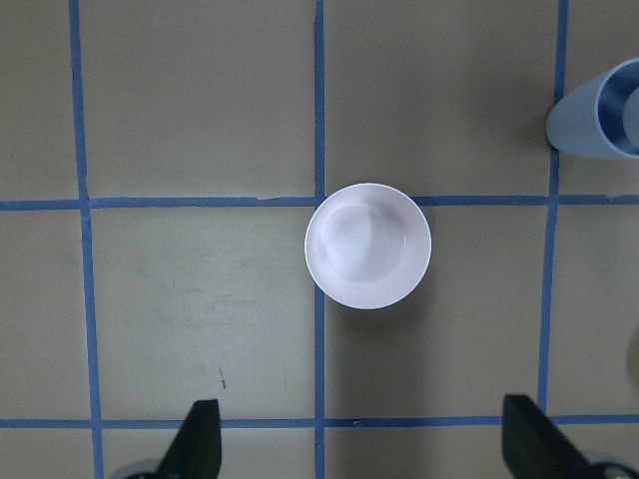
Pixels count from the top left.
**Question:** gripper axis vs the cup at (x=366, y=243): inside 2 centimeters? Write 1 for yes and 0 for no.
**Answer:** 0

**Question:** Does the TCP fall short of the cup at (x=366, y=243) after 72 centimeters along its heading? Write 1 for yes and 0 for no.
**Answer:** 0

